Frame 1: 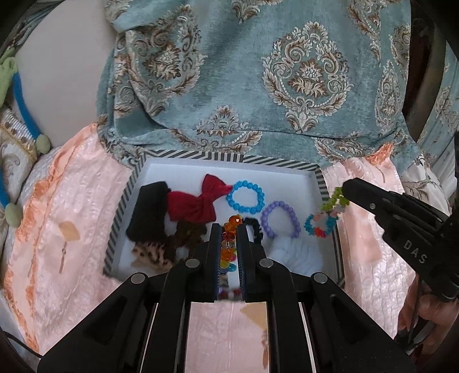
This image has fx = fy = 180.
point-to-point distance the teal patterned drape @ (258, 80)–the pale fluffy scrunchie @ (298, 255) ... 31.4 centimetres
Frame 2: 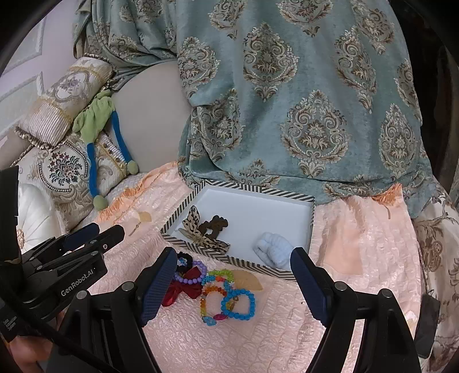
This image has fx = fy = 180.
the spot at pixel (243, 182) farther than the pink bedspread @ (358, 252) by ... 24.4 centimetres
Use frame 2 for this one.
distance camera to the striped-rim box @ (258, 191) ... 48.4 centimetres
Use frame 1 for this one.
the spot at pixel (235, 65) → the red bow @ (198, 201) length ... 26.3 centimetres
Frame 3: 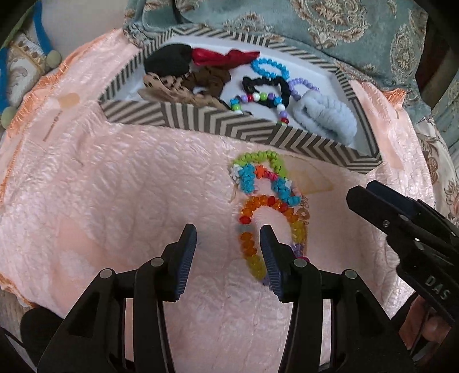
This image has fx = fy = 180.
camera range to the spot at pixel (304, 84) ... 23.0 centimetres
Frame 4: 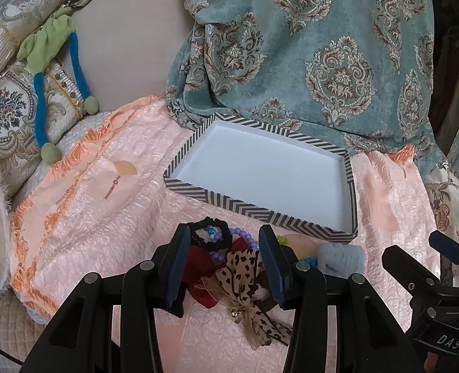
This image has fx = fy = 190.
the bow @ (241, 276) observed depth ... 19.5 centimetres
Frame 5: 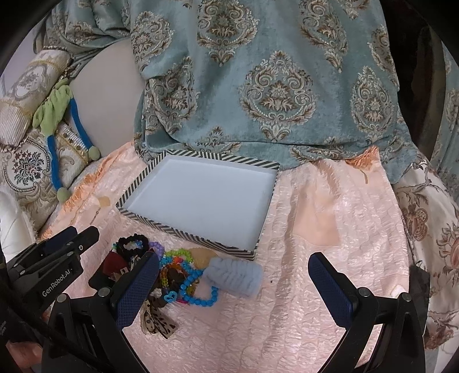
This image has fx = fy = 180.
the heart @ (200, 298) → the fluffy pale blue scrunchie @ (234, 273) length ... 7.2 centimetres
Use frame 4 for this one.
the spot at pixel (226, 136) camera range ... 43.1 centimetres
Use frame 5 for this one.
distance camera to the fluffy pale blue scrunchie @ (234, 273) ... 23.2 centimetres
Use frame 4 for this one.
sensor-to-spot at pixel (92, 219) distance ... 26.9 centimetres
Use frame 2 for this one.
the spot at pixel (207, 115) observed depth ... 51.0 centimetres
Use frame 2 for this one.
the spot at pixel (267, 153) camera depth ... 52.2 centimetres
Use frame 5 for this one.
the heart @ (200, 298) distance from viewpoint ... 24.2 centimetres
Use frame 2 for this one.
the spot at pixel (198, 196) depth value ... 51.9 centimetres
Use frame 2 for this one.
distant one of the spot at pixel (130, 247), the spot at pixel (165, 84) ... the spot at pixel (165, 84)
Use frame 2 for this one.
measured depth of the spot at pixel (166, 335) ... 23.7 centimetres
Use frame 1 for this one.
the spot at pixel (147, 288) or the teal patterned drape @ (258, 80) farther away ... the teal patterned drape @ (258, 80)
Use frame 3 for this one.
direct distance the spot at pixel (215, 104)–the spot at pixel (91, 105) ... 14.7 centimetres
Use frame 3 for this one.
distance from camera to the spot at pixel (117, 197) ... 13.1 centimetres
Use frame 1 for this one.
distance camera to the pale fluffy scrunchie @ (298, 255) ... 20.1 centimetres
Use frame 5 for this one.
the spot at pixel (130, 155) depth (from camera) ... 53.9 centimetres
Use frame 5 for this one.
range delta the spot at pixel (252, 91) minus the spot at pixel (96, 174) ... -11.6 centimetres
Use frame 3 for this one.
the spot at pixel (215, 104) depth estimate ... 16.2 centimetres
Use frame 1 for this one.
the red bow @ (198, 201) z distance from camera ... 25.5 centimetres
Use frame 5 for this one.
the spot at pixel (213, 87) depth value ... 41.5 centimetres
